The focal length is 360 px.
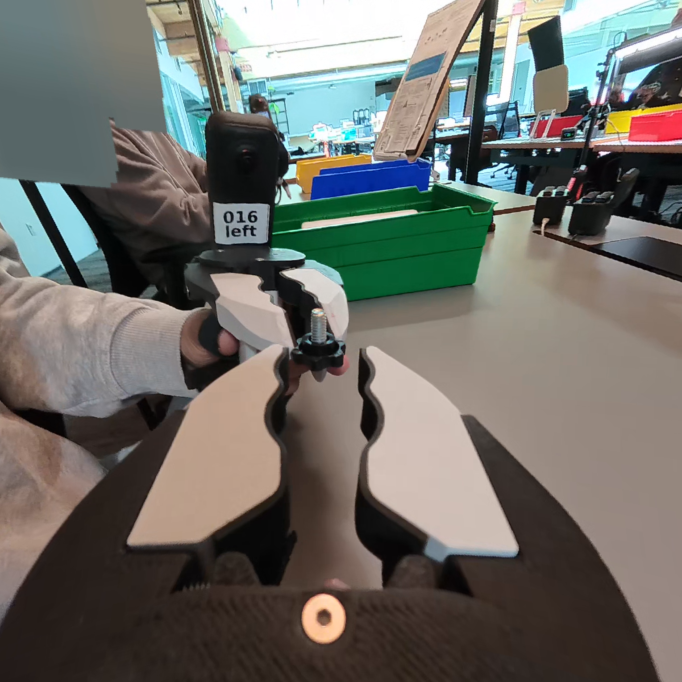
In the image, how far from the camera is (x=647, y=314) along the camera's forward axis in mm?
386

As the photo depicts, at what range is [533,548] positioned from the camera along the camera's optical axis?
6.3 centimetres

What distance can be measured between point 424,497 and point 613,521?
0.189 meters

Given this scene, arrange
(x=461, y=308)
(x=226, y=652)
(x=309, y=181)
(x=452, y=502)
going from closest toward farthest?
1. (x=226, y=652)
2. (x=452, y=502)
3. (x=461, y=308)
4. (x=309, y=181)

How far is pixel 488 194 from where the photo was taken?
3.478 ft

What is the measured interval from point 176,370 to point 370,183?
0.739 m

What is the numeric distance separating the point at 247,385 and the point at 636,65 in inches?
97.70

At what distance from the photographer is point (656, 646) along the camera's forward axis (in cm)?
14.3

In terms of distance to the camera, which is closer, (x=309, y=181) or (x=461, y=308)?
(x=461, y=308)

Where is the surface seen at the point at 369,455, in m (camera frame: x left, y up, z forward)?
(-0.006, -0.027, 0.081)

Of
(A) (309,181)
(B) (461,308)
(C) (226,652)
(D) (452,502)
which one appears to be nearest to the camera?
(C) (226,652)

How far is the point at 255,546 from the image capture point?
0.067 meters

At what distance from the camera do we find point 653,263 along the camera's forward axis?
1.655 ft

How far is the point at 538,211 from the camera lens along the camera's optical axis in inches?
28.20

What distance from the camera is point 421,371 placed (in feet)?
1.092

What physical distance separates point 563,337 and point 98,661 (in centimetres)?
40.6

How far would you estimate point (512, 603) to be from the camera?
0.178ft

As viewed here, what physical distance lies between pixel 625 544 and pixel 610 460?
0.059 m

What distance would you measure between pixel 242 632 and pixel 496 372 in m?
0.314

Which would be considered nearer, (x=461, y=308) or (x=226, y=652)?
(x=226, y=652)

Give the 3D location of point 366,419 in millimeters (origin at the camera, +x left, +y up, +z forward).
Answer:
(-7, -25, 108)

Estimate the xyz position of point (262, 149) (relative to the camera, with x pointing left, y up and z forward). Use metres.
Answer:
(0.051, 0.119, 0.237)
